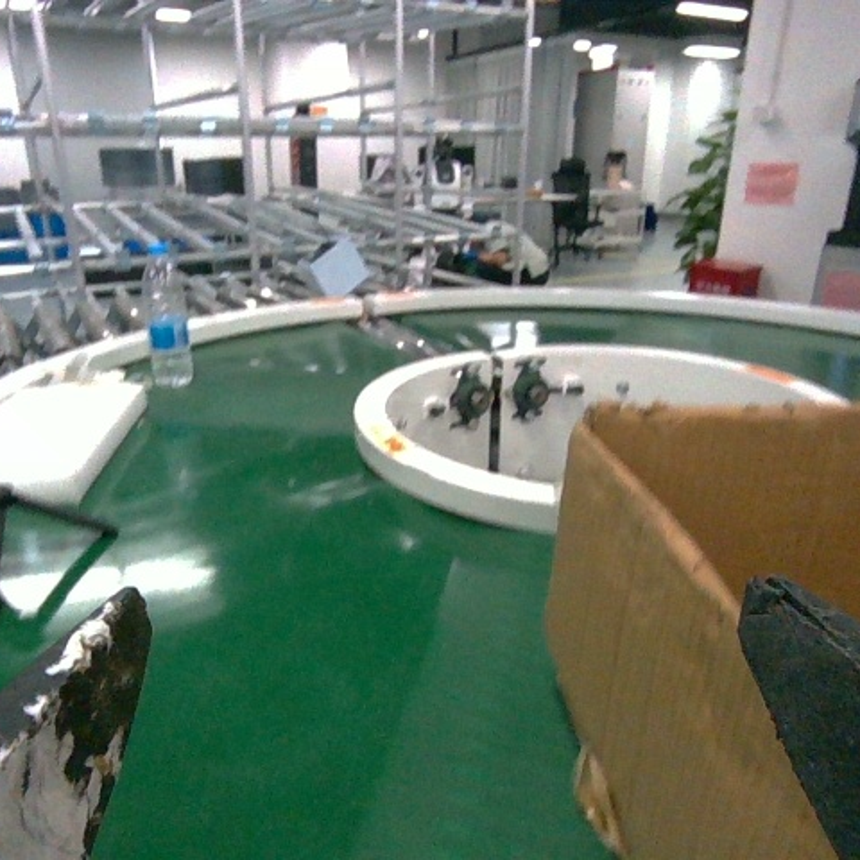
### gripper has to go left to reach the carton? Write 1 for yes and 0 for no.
0

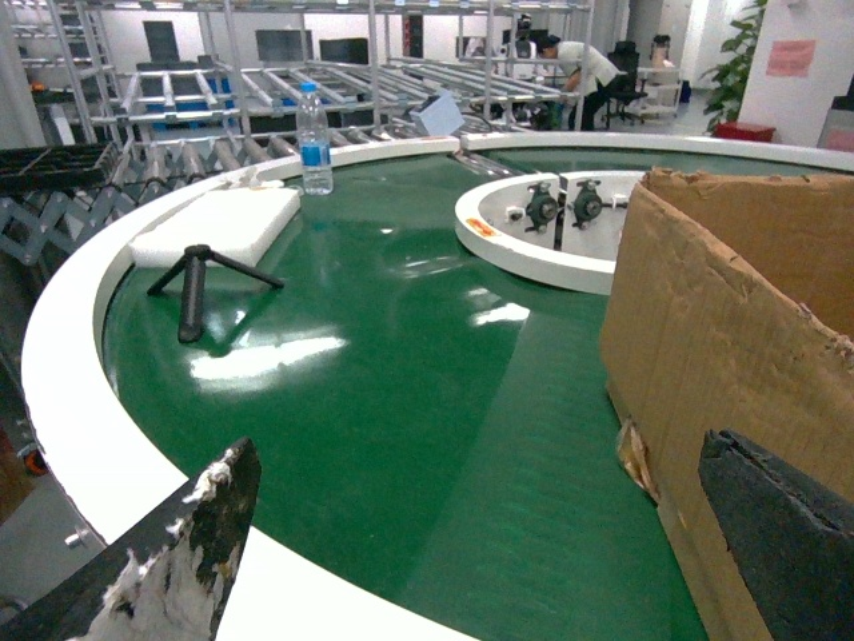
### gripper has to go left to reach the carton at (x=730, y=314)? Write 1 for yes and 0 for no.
0

